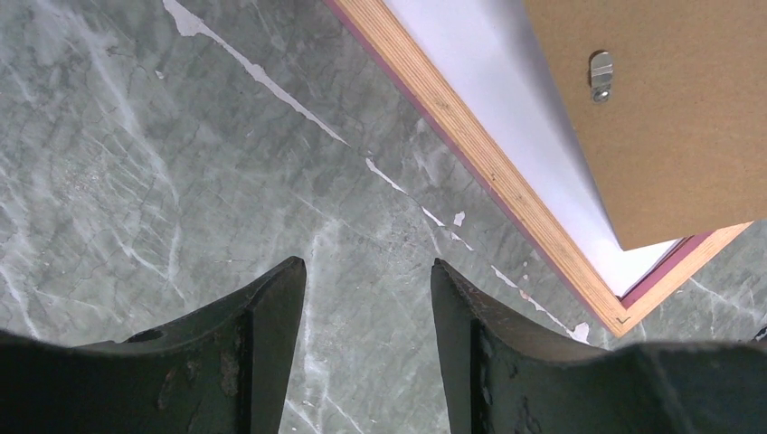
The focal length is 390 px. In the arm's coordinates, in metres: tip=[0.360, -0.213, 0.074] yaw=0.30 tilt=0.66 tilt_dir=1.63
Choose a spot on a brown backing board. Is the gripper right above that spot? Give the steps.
Brown backing board: pixel (672, 139)
Going straight down, the gripper lands at: (350, 223)
Error right in the image ≈ 0.141 m
Error up in the image ≈ 0.046 m
Image right, in the arm's axes = (cos(yaw), sin(yaw)) = (cos(0.30), sin(0.30)) = (0.955, 0.296)
Image up, in the arm's axes = (-sin(yaw), cos(yaw)) = (-0.296, 0.955)
Move = error right · image right + error up · image up = 0.141 · (0.955, 0.296) + 0.046 · (-0.296, 0.955) = (0.121, 0.086) m
Goal = tip + move = (0.360, -0.213) + (0.121, 0.086) = (0.481, -0.127) m
Length of the move = √(0.121² + 0.086²) = 0.148 m
Lined up (within 0.02 m)? 0.148 ≥ 0.02, so no
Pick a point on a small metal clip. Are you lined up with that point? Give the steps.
Small metal clip: pixel (600, 61)
Going straight down, the gripper lands at: (350, 223)
Error right in the image ≈ 0.096 m
Error up in the image ≈ 0.078 m
Image right, in the arm's axes = (cos(yaw), sin(yaw)) = (cos(0.30), sin(0.30)) = (0.955, 0.296)
Image up, in the arm's axes = (-sin(yaw), cos(yaw)) = (-0.296, 0.955)
Move = error right · image right + error up · image up = 0.096 · (0.955, 0.296) + 0.078 · (-0.296, 0.955) = (0.069, 0.103) m
Goal = tip + move = (0.360, -0.213) + (0.069, 0.103) = (0.429, -0.110) m
Length of the move = √(0.069² + 0.103²) = 0.124 m
Lined up (within 0.02 m)? 0.124 ≥ 0.02, so no
